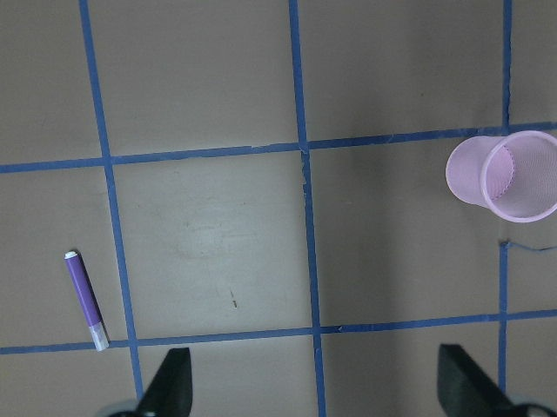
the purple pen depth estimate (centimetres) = 51.1
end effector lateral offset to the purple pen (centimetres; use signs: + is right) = -26.1
